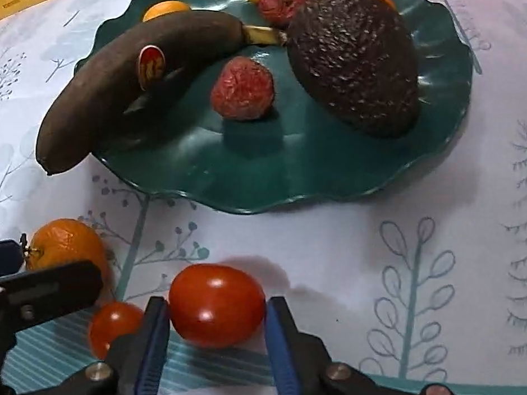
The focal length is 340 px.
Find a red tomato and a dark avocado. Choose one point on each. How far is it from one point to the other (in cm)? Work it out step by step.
Red tomato: at (216, 302), depth ≈ 11.2 cm
Dark avocado: at (350, 49), depth ≈ 11.7 cm
Offset in the image plane ≈ 10.9 cm
Depth offset = 11.7 - 11.2 = 0.5 cm
Distance = √(offset in the image plane² + depth offset²) = √(10.9² + 0.5²) = 10.9 cm
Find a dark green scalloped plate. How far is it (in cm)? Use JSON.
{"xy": [173, 148], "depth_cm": 16.7}
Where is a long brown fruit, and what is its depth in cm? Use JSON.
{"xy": [191, 39], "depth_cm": 17.3}
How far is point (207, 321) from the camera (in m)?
0.111
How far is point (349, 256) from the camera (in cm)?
13.4
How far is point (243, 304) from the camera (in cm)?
11.3
